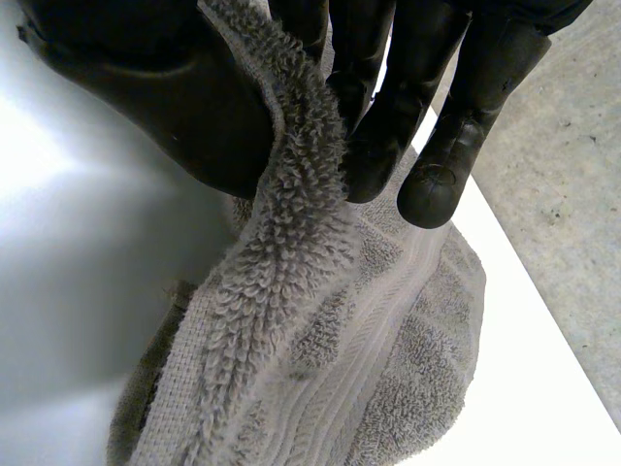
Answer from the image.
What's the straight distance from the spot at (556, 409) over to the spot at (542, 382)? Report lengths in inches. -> I'd say 1.2 in.
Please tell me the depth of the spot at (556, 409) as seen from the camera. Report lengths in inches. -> About 17.8 in from the camera.
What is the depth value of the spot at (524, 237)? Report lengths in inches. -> 23.8 in, roughly.
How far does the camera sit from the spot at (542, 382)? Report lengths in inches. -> Its depth is about 18.1 in.
